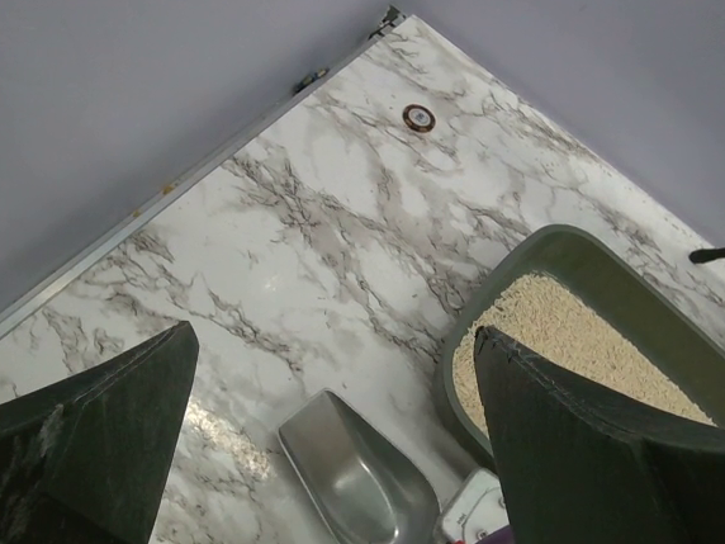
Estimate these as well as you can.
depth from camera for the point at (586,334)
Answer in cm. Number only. 51.1
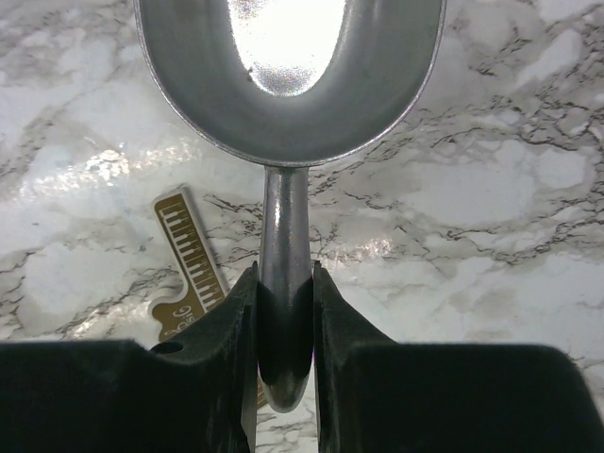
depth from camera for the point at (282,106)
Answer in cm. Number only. 13.0
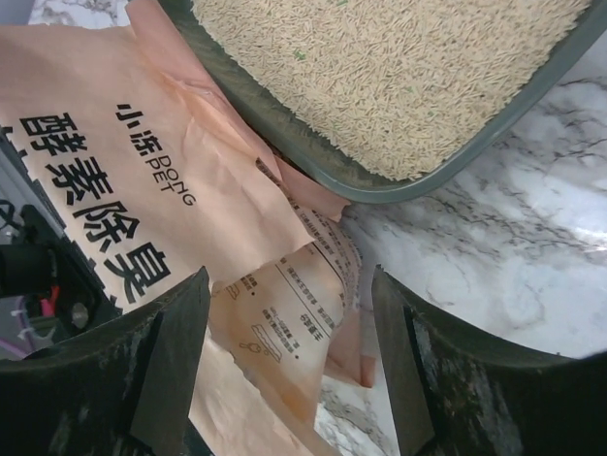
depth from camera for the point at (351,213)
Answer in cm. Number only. 28.6
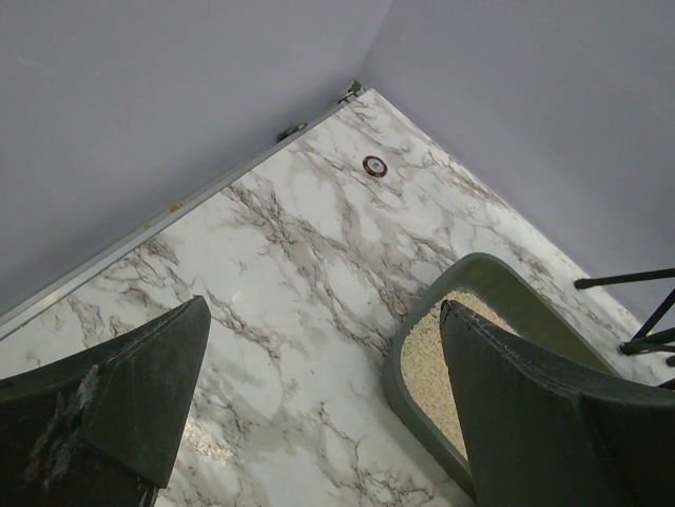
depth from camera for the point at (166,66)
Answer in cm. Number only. 33.5
